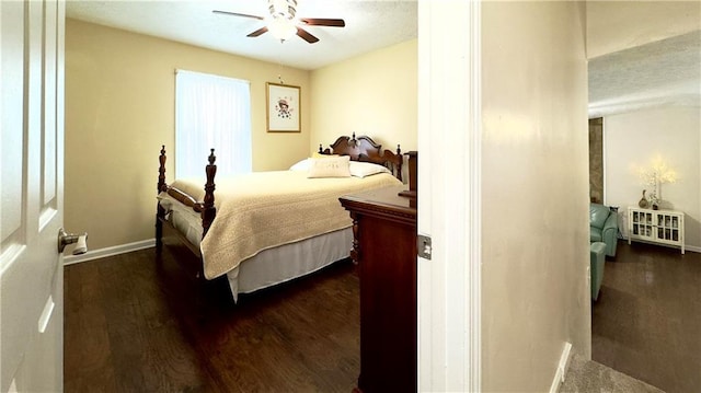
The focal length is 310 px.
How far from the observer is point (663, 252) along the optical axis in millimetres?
4844

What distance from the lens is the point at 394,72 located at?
410 centimetres

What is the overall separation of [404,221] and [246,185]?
2131 mm

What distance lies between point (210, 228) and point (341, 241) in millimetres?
1291

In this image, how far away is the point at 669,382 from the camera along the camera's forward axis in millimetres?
2107

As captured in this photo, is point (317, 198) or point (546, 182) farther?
point (317, 198)

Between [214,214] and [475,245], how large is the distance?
2.00 m

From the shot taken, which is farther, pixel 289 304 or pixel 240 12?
pixel 240 12

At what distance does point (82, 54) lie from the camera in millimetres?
3230

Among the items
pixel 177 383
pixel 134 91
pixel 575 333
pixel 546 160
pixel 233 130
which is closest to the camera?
pixel 546 160

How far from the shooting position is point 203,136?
4.11m

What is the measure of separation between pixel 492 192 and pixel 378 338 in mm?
817

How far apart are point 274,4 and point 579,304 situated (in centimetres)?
301

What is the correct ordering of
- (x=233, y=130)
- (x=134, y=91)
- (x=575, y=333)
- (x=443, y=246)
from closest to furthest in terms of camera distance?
(x=443, y=246) < (x=575, y=333) < (x=134, y=91) < (x=233, y=130)

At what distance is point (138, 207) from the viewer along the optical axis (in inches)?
147

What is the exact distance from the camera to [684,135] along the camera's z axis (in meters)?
4.76

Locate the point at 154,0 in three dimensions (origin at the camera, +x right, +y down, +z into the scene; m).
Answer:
(-1.75, -1.75, 2.81)

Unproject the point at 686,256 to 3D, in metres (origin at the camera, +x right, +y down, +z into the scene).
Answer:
(4.94, 0.89, 4.62)

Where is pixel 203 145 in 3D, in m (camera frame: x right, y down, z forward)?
(-1.93, -0.68, 4.12)

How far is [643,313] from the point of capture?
300cm

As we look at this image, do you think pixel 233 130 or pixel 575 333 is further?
pixel 233 130

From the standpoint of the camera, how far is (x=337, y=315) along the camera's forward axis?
225 centimetres

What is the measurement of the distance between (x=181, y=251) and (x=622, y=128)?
22.5 feet
